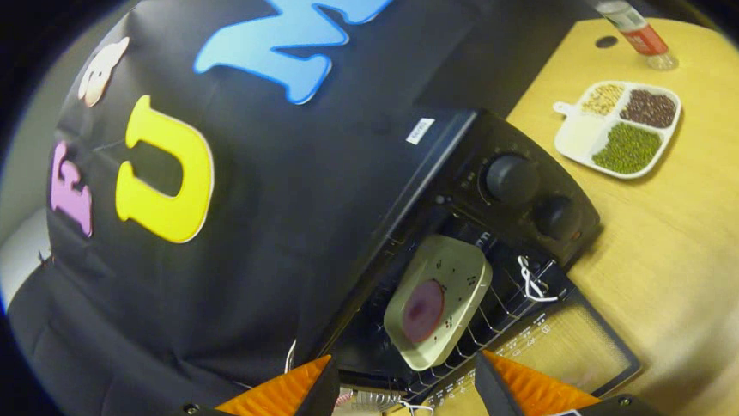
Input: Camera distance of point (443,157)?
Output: approx. 16.8 cm
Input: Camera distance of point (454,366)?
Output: approx. 23.0 cm
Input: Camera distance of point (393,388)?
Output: approx. 27.9 cm
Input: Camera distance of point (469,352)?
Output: approx. 22.2 cm
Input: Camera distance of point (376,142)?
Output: approx. 47.0 cm
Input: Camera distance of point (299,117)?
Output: approx. 44.5 cm
